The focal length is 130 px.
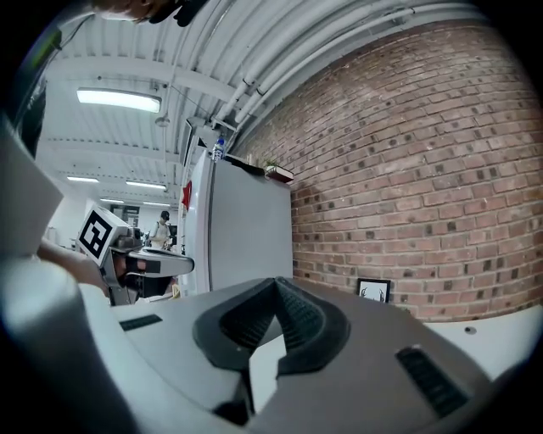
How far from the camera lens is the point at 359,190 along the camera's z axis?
0.567 m

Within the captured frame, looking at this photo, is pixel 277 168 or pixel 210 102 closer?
pixel 277 168

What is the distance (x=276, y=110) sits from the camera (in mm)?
1165

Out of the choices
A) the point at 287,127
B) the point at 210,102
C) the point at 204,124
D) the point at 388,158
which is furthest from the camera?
the point at 204,124

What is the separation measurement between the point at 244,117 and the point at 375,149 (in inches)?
54.48

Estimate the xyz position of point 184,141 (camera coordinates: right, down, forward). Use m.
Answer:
(-1.439, -1.216, 1.668)

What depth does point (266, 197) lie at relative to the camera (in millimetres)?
695

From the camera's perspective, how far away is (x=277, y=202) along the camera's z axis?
74.7 cm

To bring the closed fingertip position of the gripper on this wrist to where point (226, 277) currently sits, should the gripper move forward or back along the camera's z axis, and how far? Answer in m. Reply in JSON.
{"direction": "forward", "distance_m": 0.382}

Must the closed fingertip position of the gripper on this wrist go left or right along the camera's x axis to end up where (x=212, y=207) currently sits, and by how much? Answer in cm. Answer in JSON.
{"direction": "left", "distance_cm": 23.9}

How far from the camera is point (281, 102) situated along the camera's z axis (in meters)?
1.109

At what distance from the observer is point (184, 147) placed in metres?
1.803

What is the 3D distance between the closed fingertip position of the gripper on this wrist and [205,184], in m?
0.487

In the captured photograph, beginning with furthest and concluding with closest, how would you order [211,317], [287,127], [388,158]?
[287,127] → [388,158] → [211,317]

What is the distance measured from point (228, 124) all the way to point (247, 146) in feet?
1.298

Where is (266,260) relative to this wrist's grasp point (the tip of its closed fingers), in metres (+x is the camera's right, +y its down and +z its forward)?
(-0.028, 0.176, 0.537)

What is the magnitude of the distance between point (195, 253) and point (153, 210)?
6.145 meters

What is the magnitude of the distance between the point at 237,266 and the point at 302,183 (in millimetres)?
646

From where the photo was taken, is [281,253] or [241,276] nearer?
[241,276]

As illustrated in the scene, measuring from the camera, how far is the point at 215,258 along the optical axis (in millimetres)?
473

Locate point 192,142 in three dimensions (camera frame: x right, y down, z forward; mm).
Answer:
(-704, -636, 919)

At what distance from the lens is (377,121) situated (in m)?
0.478

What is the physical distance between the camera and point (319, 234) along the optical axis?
28.50 inches

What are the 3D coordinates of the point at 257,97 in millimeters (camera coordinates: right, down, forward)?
(-161, -1178, 1011)

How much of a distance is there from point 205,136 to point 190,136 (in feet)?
0.911

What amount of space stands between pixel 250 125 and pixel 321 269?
1.917 metres

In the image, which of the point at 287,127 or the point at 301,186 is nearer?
the point at 301,186
